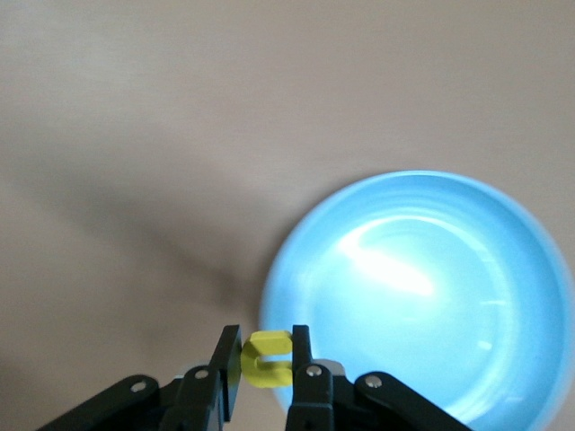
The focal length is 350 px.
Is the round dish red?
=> No, the round dish is blue.
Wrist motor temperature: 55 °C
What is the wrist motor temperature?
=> The wrist motor temperature is 55 °C.
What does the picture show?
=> A black gripper holds a small yellow piece beside a round, shiny blue dish on a plain beige-grey surface.
camera to the little yellow letter located at 269,341 longer than camera to the blue plate located at 502,358?
=> no
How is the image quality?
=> Slightly blurry, with bright glare
